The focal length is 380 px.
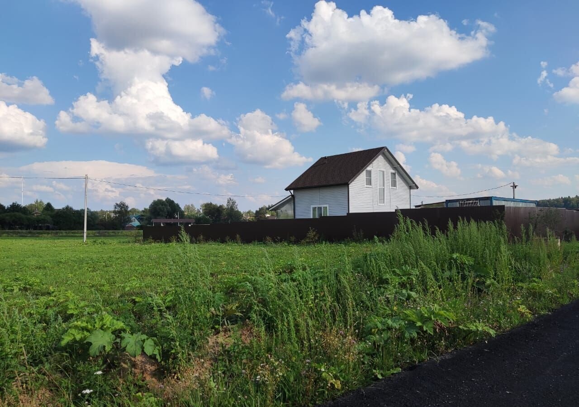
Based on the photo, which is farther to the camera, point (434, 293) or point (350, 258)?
point (350, 258)

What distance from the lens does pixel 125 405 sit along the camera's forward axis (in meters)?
2.86

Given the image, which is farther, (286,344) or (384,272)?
(384,272)

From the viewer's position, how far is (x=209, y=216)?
213 feet

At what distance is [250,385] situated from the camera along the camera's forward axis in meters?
3.06

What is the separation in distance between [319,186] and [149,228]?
13321mm

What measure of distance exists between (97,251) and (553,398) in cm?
1825

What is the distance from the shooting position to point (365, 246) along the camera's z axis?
1540 cm

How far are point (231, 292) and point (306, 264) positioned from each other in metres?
1.88

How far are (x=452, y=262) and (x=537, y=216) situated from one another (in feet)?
35.1

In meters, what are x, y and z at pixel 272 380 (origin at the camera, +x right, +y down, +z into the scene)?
(-0.14, 1.47, 3.12)

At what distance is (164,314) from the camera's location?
3.60 m

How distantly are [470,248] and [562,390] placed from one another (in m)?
4.12

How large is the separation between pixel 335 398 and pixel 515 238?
24.3 ft

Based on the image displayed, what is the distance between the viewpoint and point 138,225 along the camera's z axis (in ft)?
233

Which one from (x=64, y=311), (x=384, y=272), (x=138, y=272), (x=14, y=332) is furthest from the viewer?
(x=138, y=272)

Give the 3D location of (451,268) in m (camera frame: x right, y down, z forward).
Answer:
(2.83, 1.14, 6.57)

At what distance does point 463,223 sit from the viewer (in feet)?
38.0

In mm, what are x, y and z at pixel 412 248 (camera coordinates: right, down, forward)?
(2081, 763, 6355)

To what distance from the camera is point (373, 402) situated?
303 cm

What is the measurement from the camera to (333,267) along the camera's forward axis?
5.57m

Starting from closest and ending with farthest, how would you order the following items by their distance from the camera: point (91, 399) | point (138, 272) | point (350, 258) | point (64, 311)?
1. point (91, 399)
2. point (64, 311)
3. point (350, 258)
4. point (138, 272)

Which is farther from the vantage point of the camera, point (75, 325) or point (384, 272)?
point (384, 272)
